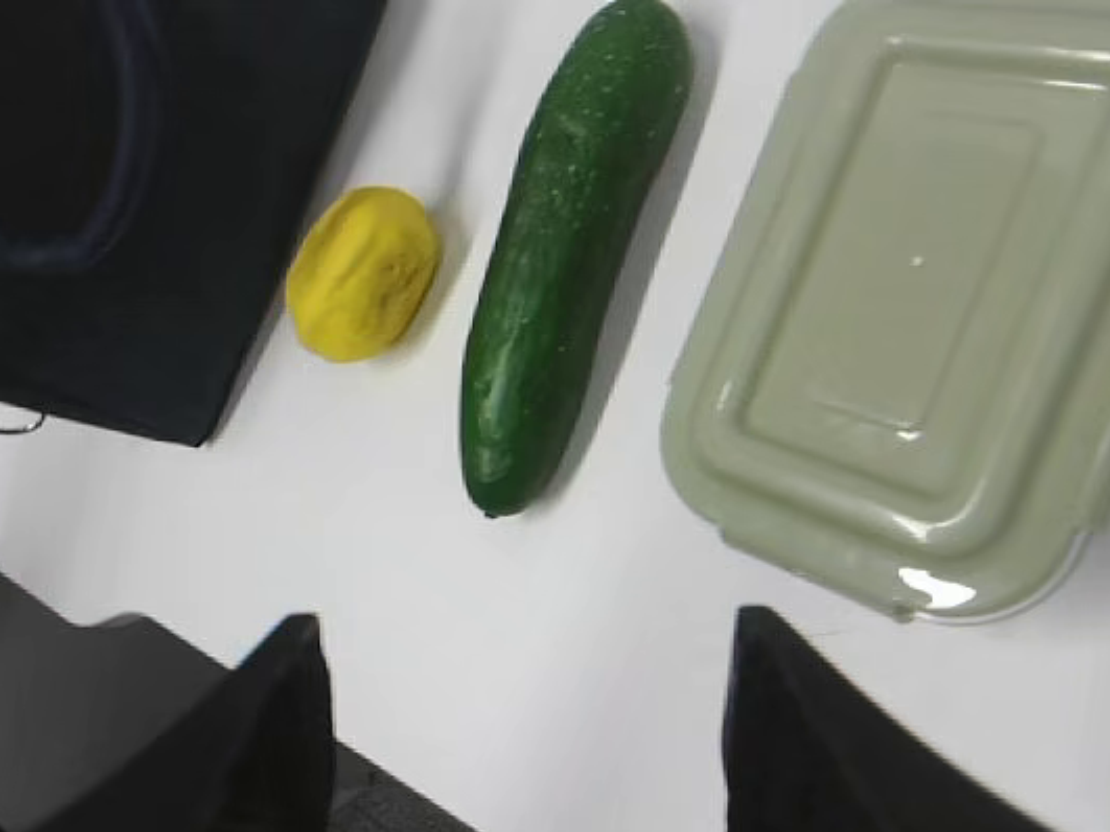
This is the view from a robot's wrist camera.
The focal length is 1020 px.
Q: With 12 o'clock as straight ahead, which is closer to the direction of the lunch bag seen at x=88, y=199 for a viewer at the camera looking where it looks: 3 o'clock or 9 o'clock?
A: 9 o'clock
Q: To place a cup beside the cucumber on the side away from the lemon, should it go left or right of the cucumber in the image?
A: right
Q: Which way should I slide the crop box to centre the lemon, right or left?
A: left
